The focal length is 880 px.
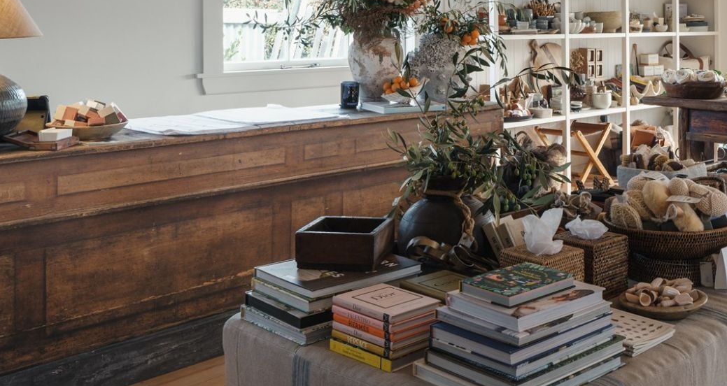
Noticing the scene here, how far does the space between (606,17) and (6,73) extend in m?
4.83

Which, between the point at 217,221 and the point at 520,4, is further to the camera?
the point at 520,4

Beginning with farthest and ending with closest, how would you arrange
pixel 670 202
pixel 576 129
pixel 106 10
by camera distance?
1. pixel 576 129
2. pixel 106 10
3. pixel 670 202

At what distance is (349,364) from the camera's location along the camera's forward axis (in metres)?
1.94

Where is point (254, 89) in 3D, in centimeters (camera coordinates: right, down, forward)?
(-65, -63, 546)

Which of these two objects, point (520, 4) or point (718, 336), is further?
point (520, 4)

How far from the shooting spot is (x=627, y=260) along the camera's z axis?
2373 mm

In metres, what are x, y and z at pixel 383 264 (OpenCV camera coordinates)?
(0.05, 0.18, 2.26)

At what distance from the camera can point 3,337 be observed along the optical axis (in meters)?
3.23

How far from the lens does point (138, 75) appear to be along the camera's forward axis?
4978mm

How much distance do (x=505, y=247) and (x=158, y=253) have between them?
1.78m

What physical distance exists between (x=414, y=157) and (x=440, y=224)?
0.65ft

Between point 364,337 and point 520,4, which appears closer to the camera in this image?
point 364,337

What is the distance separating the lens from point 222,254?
12.4 feet

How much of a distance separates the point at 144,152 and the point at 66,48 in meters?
1.54

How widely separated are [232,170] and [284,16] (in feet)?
7.36

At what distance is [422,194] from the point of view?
2457 mm

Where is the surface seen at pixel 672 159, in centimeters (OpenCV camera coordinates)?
(123, -13, 340)

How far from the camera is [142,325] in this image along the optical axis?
3592 mm

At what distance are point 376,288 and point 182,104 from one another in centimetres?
337

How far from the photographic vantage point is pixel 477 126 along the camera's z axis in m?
4.60

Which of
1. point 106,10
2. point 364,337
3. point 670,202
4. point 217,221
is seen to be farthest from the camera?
point 106,10

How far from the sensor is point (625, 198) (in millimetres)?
2506
